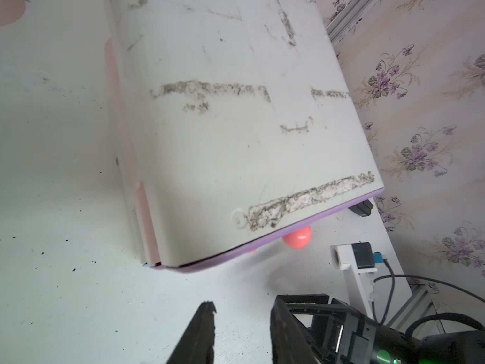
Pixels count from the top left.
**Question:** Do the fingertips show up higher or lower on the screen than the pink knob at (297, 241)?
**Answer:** lower

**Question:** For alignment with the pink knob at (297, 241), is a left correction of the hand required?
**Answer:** no

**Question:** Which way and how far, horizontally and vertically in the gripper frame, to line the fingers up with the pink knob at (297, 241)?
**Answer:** right 1.7 in and down 0.9 in

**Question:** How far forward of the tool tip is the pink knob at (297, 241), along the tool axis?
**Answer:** 2.8 in

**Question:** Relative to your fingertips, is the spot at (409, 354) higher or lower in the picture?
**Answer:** lower

